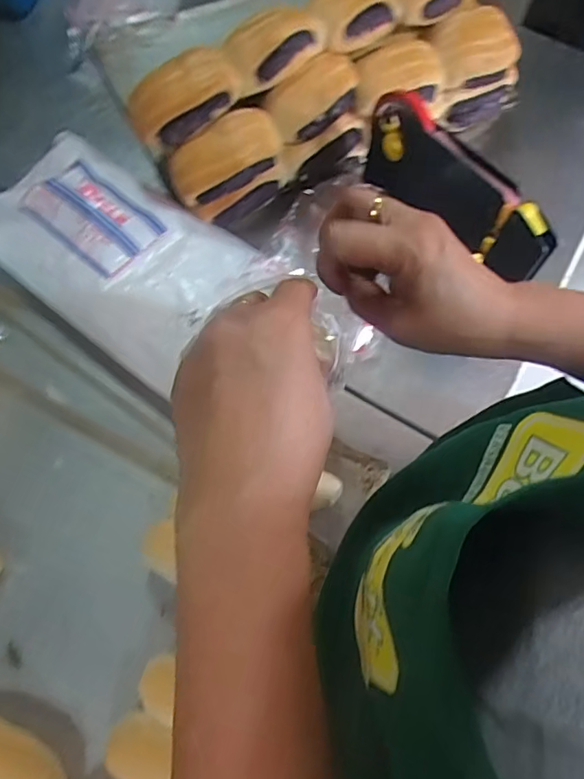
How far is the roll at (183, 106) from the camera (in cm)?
49.0
